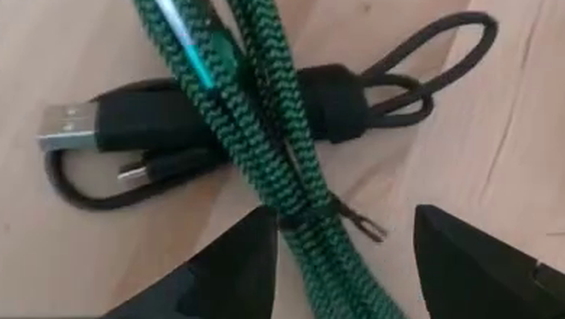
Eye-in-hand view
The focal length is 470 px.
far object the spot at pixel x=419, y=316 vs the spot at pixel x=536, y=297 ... the spot at pixel x=419, y=316
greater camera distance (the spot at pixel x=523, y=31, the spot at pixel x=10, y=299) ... the spot at pixel x=523, y=31
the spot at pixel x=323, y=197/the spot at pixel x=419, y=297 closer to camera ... the spot at pixel x=323, y=197
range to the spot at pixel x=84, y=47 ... 13 cm
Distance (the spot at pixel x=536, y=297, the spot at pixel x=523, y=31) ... 12 cm
